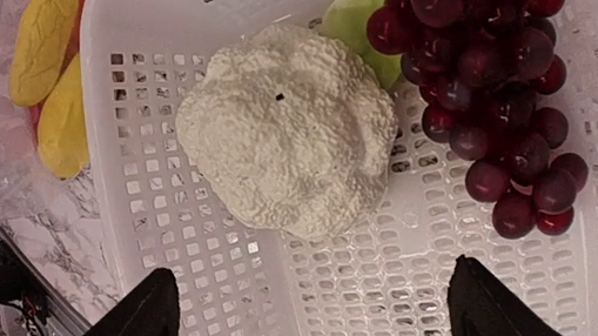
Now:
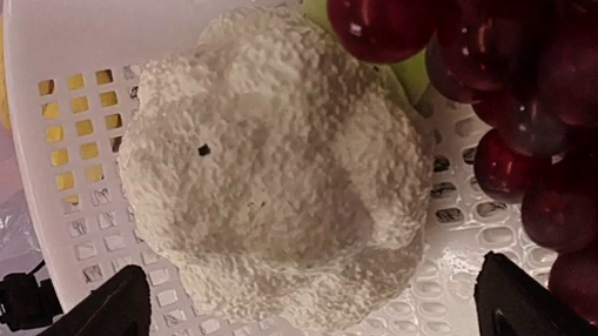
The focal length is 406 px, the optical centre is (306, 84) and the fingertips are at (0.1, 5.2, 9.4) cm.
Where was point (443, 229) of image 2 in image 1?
[396, 176]
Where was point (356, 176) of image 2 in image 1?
[360, 121]
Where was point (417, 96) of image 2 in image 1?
[388, 86]
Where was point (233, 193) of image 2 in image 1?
[296, 121]
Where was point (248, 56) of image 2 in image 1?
[304, 49]
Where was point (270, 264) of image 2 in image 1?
[311, 168]
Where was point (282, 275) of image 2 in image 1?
[313, 179]
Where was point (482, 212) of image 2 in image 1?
[421, 163]
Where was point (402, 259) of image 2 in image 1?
[375, 183]
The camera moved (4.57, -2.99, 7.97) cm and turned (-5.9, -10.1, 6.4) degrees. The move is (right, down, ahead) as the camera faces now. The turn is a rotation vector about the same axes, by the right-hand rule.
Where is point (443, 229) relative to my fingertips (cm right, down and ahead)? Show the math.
In image 1: (396, 176)
Lens distortion: large, but it has little effect on this depth
Corrected for the turn = (396, 176) rotated by (5.9, 10.1, -6.4) degrees = (481, 122)
Shift in y = 122 - 229 = -107 px
Pixels from centre = 122 - 84 = 38 px
Depth = (focal length * move down - pixels from centre * move ahead) / shift = (406 * (-2.99) - 38 * 7.97) / (-107) = (-1213.94 - 302.86) / (-107) = -1516.8 / (-107) = 14.2 cm
Right of the camera: about 5.2 cm
Down from the camera: about 5.5 cm
From the fingertips = (right, down, depth) - fingertips = (5.2, 5.5, 14.2) - (0.1, 5.2, 9.4) = (5.1, 0.3, 4.8) cm
Is that point where the fingertips would close? no
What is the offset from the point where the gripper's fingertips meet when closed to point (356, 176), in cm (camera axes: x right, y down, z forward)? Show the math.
In image 1: (360, 121)
Lens distortion: small
Corrected for the turn = (360, 121) rotated by (5.9, 10.1, -6.4) degrees = (437, 69)
Shift in y = 69 - 176 = -107 px
Pixels from centre = 69 - 84 = -15 px
Depth = (focal length * move down - pixels from centre * move ahead) / shift = (406 * (-2.99) - (-15) * 7.97) / (-107) = (-1213.94 - (-119.55)) / (-107) = -1094.39 / (-107) = 10.2 cm
Right of the camera = (x - centre x) * depth / focal length = (356 - 306) * 10.2 / 406 = 1.3 cm
Down from the camera = (y - centre y) * depth / focal length = (176 - 84) * 10.2 / 406 = 2.3 cm
From the fingertips = (right, down, depth) - fingertips = (1.3, 2.3, 10.2) - (0.1, 5.2, 9.4) = (1.2, -2.9, 0.8) cm
Is that point where the fingertips would close? no
